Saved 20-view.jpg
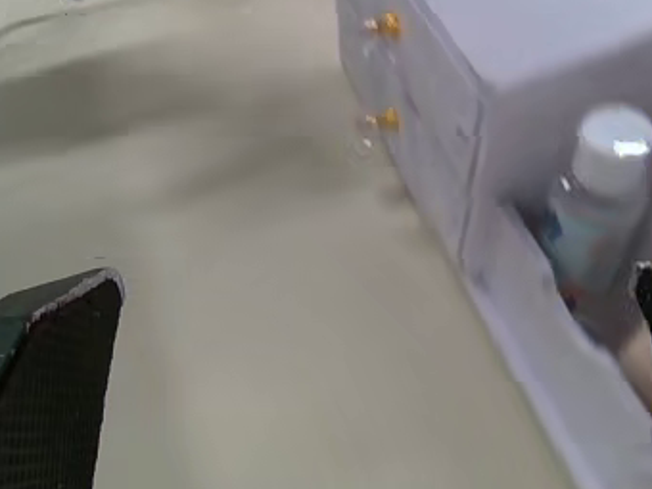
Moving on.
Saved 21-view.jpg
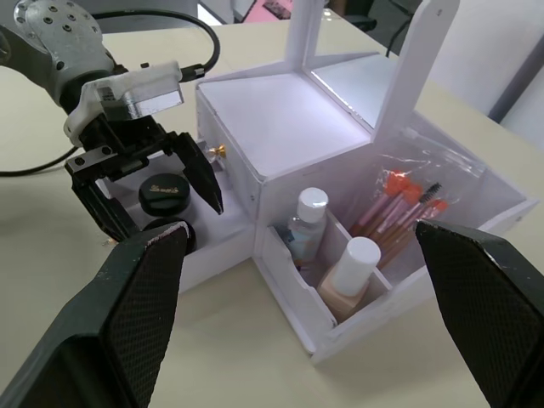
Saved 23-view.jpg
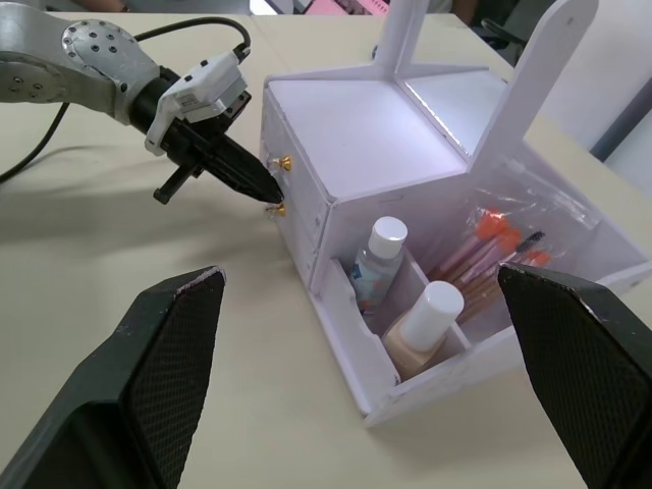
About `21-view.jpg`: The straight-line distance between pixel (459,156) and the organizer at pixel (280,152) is 16 centimetres.
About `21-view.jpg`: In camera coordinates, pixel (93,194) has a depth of 25 centimetres.
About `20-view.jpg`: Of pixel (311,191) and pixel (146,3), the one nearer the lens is pixel (311,191).
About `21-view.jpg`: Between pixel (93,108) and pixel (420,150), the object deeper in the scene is pixel (420,150).
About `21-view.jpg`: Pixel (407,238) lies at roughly 32 centimetres from the camera.
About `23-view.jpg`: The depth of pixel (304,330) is 33 centimetres.
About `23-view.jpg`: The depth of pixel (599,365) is 7 centimetres.
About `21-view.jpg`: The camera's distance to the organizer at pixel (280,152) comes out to 29 centimetres.
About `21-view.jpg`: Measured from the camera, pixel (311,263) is 32 centimetres away.
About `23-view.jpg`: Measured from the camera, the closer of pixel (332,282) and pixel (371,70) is pixel (332,282).
